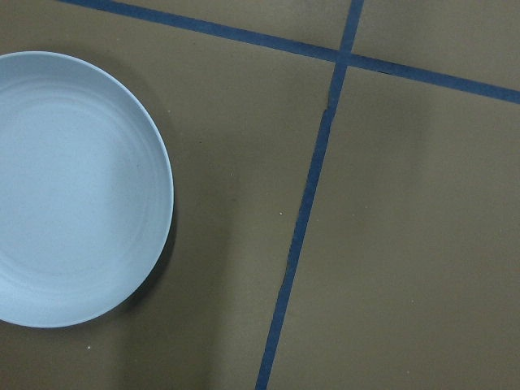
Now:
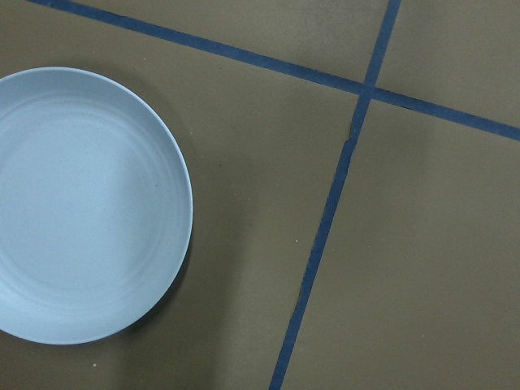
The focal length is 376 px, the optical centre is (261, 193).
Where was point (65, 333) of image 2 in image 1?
[57, 316]
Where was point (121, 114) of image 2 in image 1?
[97, 95]
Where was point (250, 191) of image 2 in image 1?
[231, 166]
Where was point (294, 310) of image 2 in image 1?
[282, 283]
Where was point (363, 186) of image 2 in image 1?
[344, 155]
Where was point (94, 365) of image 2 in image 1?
[89, 347]
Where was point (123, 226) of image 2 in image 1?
[107, 208]
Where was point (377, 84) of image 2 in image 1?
[353, 51]
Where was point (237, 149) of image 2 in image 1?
[216, 125]
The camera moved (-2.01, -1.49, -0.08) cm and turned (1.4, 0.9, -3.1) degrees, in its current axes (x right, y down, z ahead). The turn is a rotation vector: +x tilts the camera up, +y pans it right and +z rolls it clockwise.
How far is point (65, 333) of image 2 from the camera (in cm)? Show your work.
Match in image 1: (57, 316)
Lens distortion: small
Without the rotation = (57, 316) rotated by (-1.4, -0.9, 3.1) degrees = (41, 316)
Parallax in x = 41 - 65 = -24 px
Pixels from centre = 41 - 261 = -220 px
Depth = (focal length * move right - pixels from centre * move ahead) / parallax = (376 * (-2.01) - (-220) * (-0.08)) / (-24) = (-755.76 - 17.6) / (-24) = -773.36 / (-24) = 32.2 cm
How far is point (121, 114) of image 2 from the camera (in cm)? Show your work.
Match in image 1: (97, 95)
Lens distortion: small
Without the rotation = (97, 95) rotated by (-1.4, -0.9, 3.1) degrees = (96, 95)
Parallax in x = 96 - 121 = -25 px
Pixels from centre = 96 - 261 = -165 px
Depth = (focal length * move right - pixels from centre * move ahead) / parallax = (376 * (-2.01) - (-165) * (-0.08)) / (-25) = (-755.76 - 13.2) / (-25) = -768.96 / (-25) = 30.8 cm
